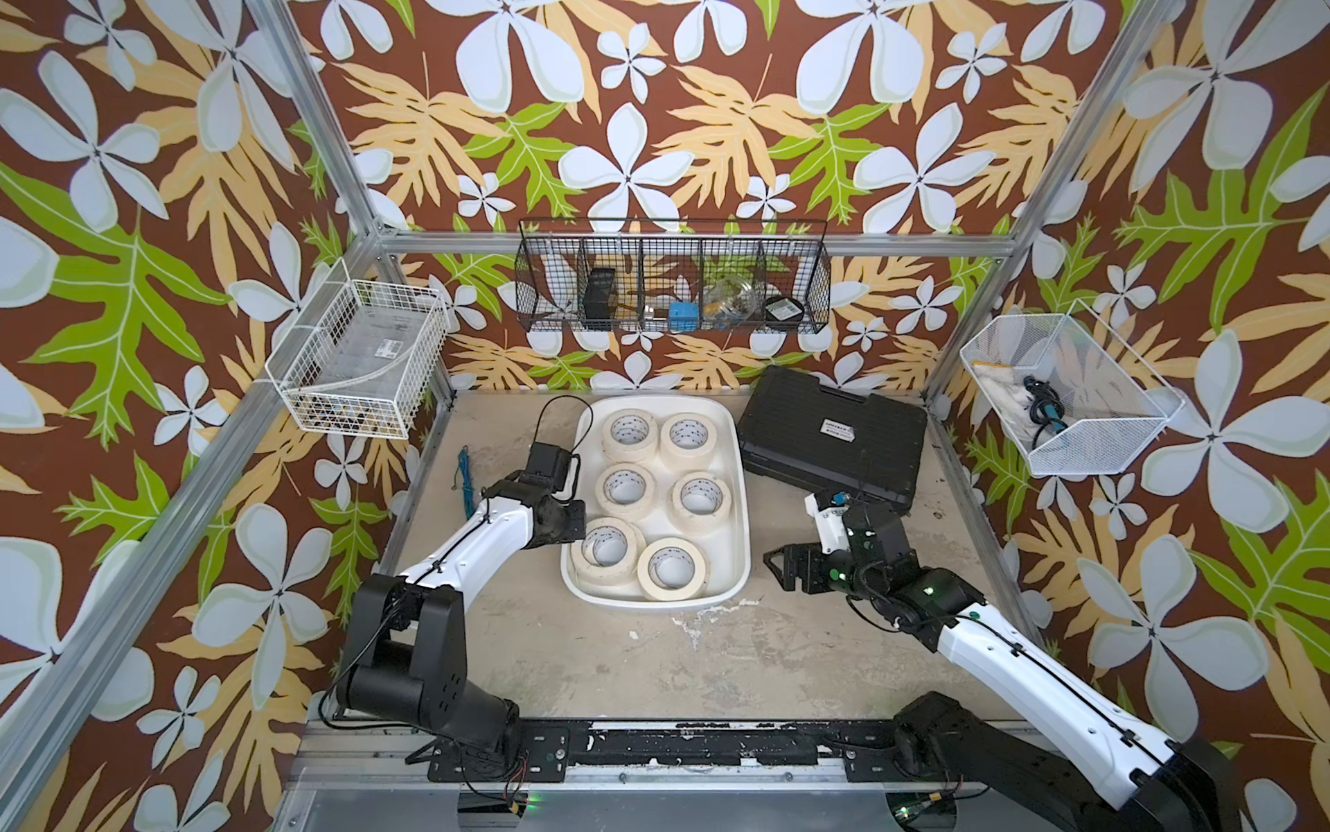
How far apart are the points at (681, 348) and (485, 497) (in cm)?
66.8
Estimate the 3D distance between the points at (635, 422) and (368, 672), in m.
0.729
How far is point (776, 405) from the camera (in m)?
1.131
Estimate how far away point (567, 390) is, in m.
1.277
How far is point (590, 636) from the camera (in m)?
0.870
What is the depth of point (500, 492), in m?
0.646
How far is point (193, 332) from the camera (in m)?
0.585
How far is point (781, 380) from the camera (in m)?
1.180
